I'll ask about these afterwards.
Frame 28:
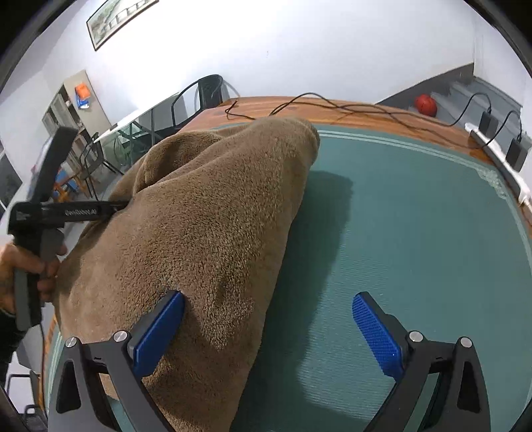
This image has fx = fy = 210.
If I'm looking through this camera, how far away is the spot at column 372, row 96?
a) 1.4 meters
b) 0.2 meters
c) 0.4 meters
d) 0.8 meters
a
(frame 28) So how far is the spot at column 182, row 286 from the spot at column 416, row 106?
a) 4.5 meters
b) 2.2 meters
b
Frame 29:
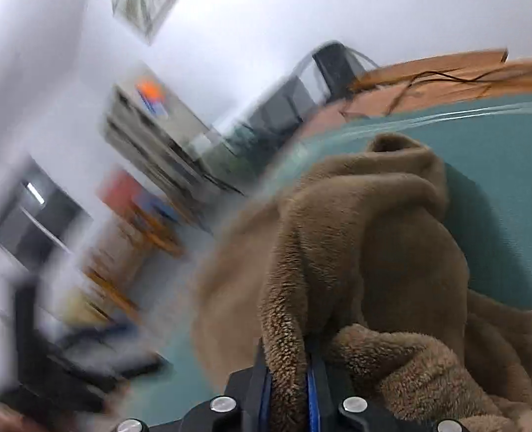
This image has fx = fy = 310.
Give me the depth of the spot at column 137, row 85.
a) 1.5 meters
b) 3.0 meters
b
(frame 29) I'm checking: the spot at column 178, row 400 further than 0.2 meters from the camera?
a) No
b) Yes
b
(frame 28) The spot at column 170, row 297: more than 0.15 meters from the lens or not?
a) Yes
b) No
b
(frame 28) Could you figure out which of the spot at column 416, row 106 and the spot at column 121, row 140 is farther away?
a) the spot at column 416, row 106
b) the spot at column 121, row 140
b
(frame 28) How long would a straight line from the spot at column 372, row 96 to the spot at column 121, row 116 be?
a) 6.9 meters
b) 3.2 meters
b
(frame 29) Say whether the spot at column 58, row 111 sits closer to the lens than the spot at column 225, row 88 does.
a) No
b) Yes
a
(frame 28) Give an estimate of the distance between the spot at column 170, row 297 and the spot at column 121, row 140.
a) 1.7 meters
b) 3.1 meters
b
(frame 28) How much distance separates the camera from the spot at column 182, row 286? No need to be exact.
0.1 meters
